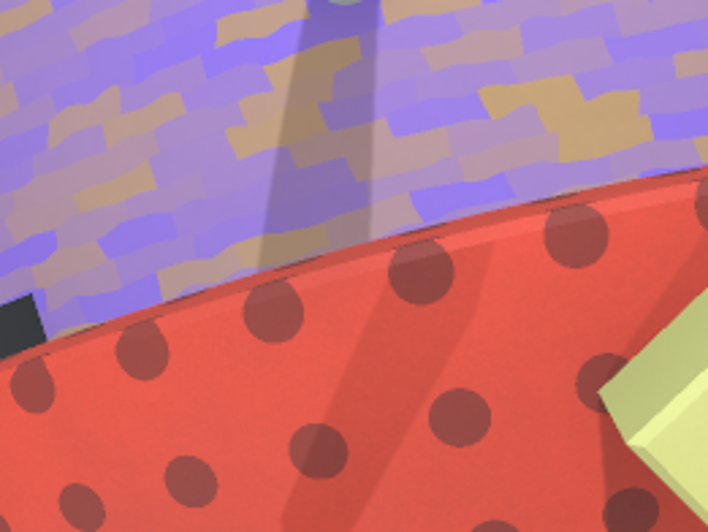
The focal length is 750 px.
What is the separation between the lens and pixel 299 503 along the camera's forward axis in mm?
116

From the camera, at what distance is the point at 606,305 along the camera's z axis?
10.4cm

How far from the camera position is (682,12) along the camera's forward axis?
0.925m

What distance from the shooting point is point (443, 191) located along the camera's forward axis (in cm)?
101.0

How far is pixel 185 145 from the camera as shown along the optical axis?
1.051 metres

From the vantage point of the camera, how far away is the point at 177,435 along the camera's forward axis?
117mm

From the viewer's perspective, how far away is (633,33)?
940mm

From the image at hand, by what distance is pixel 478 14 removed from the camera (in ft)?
3.177

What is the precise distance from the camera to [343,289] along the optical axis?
110 millimetres
